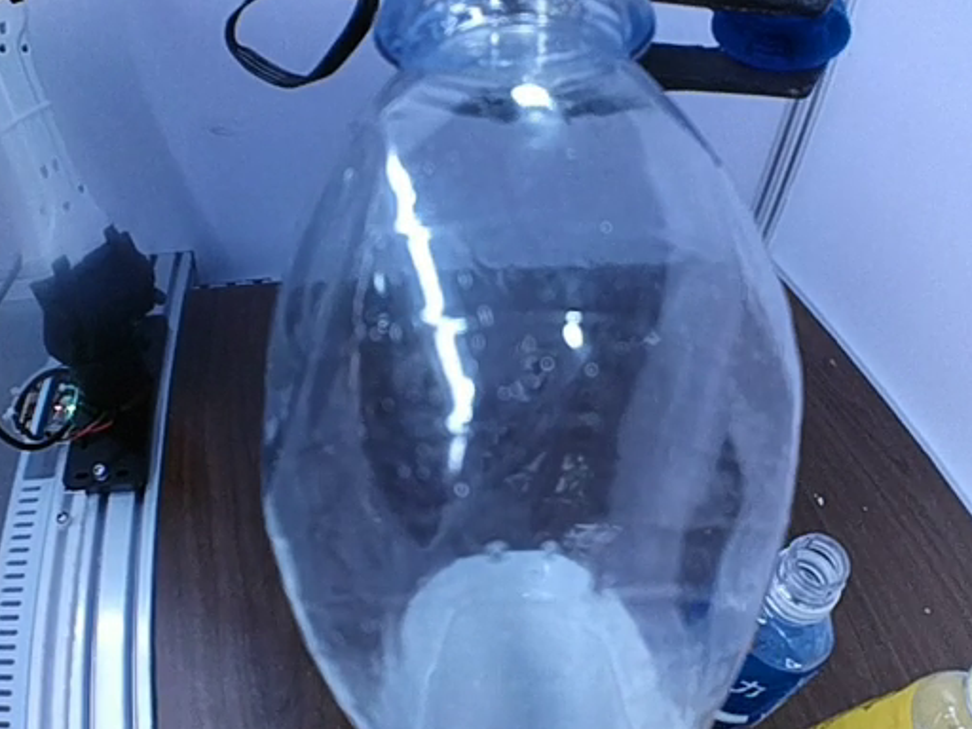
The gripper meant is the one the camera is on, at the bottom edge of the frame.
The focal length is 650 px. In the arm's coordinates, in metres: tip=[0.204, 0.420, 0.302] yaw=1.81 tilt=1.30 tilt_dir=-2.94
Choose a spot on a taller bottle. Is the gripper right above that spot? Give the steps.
Taller bottle: pixel (534, 399)
Going straight down, the gripper lands at: (522, 702)
Offset right in the picture ≈ -0.008 m
Offset up in the picture ≈ 0.002 m
Picture right, in the arm's axes = (cos(yaw), sin(yaw)) = (cos(1.81), sin(1.81)) = (-0.237, 0.972)
Picture up, in the arm's axes = (-sin(yaw), cos(yaw)) = (-0.972, -0.237)
Move = offset right × picture right + offset up × picture up = -0.008 × (-0.237, 0.972) + 0.002 × (-0.972, -0.237) = (0.000, -0.008) m
Goal = tip + move = (0.204, 0.420) + (0.000, -0.008) = (0.204, 0.412) m
Distance to move = √(0.000² + (-0.008)²) = 0.008 m
Lined up (within 0.02 m)? 0.008 < 0.02, so yes
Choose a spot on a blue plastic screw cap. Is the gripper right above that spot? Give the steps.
Blue plastic screw cap: pixel (766, 42)
Going straight down, the gripper lands at: (522, 702)
Offset right in the picture ≈ 0.049 m
Offset up in the picture ≈ 0.114 m
Picture right, in the arm's axes = (cos(yaw), sin(yaw)) = (cos(1.81), sin(1.81)) = (-0.237, 0.972)
Picture up, in the arm's axes = (-sin(yaw), cos(yaw)) = (-0.972, -0.237)
Move = offset right × picture right + offset up × picture up = 0.049 × (-0.237, 0.972) + 0.114 × (-0.972, -0.237) = (-0.122, 0.021) m
Goal = tip + move = (0.204, 0.420) + (-0.122, 0.021) = (0.082, 0.441) m
Distance to move = √((-0.122)² + 0.021²) = 0.124 m
Lined up (within 0.02 m)? 0.124 ≥ 0.02, so no
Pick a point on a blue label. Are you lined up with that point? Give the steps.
Blue label: pixel (762, 688)
Going straight down, the gripper lands at: (522, 702)
Offset right in the picture ≈ 0.120 m
Offset up in the picture ≈ 0.053 m
Picture right, in the arm's axes = (cos(yaw), sin(yaw)) = (cos(1.81), sin(1.81)) = (-0.237, 0.972)
Picture up, in the arm's axes = (-sin(yaw), cos(yaw)) = (-0.972, -0.237)
Move = offset right × picture right + offset up × picture up = 0.120 × (-0.237, 0.972) + 0.053 × (-0.972, -0.237) = (-0.080, 0.104) m
Goal = tip + move = (0.204, 0.420) + (-0.080, 0.104) = (0.124, 0.524) m
Distance to move = √((-0.080)² + 0.104²) = 0.131 m
Lined up (within 0.02 m)? 0.131 ≥ 0.02, so no
